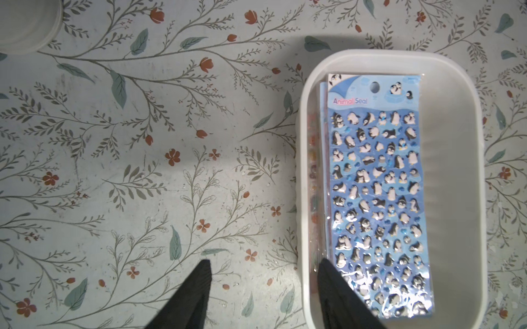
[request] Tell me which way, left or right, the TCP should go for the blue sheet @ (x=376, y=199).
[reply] Right, that's it.
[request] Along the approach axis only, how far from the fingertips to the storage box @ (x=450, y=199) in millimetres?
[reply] 85 mm.
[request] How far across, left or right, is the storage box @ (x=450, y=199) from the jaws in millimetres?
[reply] Approximately 184 mm to the right.
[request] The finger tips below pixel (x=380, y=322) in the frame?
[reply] No.
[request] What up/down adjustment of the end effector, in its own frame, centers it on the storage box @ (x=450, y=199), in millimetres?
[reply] It's 23 mm down.
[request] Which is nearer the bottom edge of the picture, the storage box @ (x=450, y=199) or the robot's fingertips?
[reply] The robot's fingertips are closer to the bottom edge than the storage box @ (x=450, y=199).
